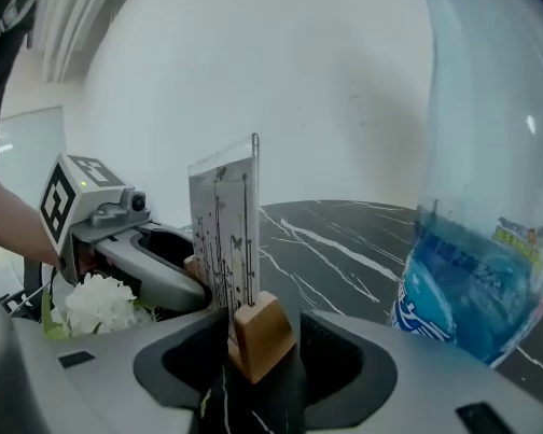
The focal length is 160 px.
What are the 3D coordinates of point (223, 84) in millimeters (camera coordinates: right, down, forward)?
(-163, -478, 488)

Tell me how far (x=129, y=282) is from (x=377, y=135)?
0.54 m

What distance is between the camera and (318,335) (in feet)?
0.26

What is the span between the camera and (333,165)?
0.45 metres

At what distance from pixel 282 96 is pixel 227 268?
0.53 metres

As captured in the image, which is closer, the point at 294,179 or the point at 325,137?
the point at 325,137

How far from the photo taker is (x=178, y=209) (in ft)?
2.62

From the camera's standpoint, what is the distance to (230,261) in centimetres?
10.2

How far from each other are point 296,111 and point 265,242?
399 millimetres

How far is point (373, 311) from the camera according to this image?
112 mm

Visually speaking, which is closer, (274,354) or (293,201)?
(274,354)

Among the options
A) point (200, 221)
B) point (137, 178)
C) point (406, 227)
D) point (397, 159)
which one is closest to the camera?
point (200, 221)

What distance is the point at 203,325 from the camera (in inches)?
2.83

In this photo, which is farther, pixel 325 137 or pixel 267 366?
pixel 325 137

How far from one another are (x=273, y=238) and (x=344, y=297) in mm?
174

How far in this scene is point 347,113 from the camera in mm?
387

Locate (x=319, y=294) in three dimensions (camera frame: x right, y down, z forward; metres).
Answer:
(0.048, 0.075, 0.145)

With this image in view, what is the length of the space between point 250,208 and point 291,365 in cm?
10.8

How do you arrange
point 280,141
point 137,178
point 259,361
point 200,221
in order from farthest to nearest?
point 137,178
point 280,141
point 200,221
point 259,361

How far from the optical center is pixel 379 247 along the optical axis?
202mm

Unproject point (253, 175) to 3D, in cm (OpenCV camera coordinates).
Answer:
(-0.9, -2.2, 8.5)

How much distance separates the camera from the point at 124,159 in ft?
2.74

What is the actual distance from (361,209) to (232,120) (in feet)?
1.64
